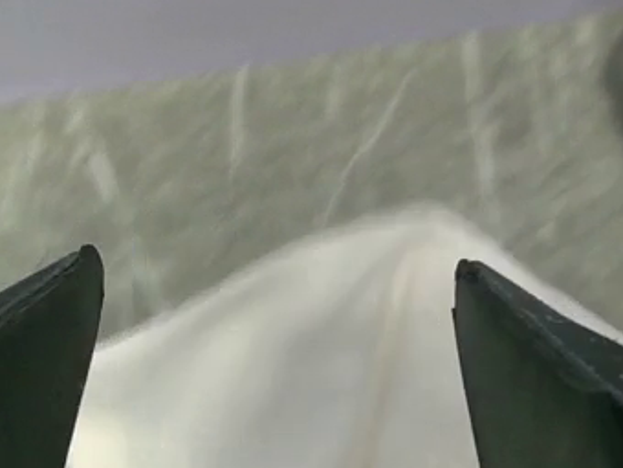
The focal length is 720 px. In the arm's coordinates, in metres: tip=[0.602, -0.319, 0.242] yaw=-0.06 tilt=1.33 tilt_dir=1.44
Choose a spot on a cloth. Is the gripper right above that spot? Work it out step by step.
Cloth: pixel (273, 459)
Where the gripper would land: (170, 409)
Offset right in the picture ≈ 0.050 m
Offset up in the picture ≈ -0.020 m
Picture right, in the arm's axes = (cos(yaw), sin(yaw)) = (cos(-0.06), sin(-0.06)) = (0.998, -0.060)
Picture up, in the arm's axes = (-sin(yaw), cos(yaw)) = (0.060, 0.998)
Move = offset right × picture right + offset up × picture up = 0.050 × (0.998, -0.060) + (-0.020) × (0.060, 0.998) = (0.049, -0.023) m
New position = tip + move = (0.602, -0.319) + (0.049, -0.023) = (0.651, -0.342) m
Distance to move = √(0.049² + (-0.023)²) = 0.054 m
Lined up (within 0.02 m)? 0.054 ≥ 0.02, so no
